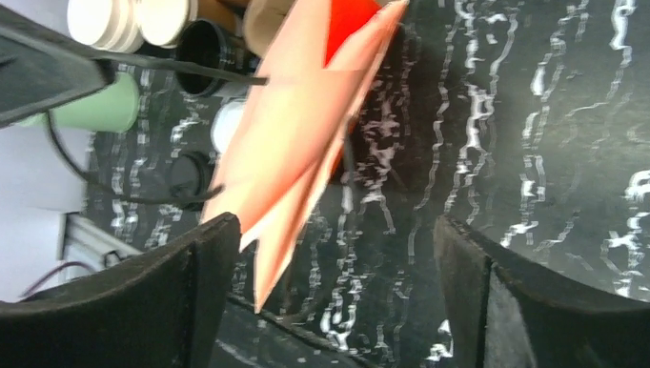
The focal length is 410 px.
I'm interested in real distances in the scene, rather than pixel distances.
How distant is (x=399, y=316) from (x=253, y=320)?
8.83 inches

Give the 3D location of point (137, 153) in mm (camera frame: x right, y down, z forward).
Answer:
(-316, -51, 723)

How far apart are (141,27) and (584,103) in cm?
51.2

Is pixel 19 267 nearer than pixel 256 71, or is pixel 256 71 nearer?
pixel 256 71

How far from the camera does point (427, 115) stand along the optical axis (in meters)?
0.436

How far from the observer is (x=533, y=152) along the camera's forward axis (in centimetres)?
37.8

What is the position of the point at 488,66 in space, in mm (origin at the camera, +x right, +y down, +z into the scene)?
(164, -118, 398)

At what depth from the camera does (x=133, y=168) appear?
28.76 inches

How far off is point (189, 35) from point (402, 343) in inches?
17.10

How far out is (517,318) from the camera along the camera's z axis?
2.94 inches

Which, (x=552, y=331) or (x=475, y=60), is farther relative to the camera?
(x=475, y=60)

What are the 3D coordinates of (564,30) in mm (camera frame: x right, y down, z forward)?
(221, -141, 359)

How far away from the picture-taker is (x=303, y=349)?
1.771ft

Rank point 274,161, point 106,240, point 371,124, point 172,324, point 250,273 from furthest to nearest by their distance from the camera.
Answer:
point 106,240
point 250,273
point 371,124
point 274,161
point 172,324

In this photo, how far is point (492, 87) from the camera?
0.397 m

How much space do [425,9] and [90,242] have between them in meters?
0.733

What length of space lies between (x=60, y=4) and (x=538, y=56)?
0.774 m

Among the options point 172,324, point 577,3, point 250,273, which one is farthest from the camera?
point 250,273

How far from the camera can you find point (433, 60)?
0.430 m

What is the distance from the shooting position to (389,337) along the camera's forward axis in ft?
1.543

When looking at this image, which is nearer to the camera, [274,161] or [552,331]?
[552,331]

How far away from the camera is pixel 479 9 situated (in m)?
0.400

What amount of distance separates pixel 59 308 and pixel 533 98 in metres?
0.404
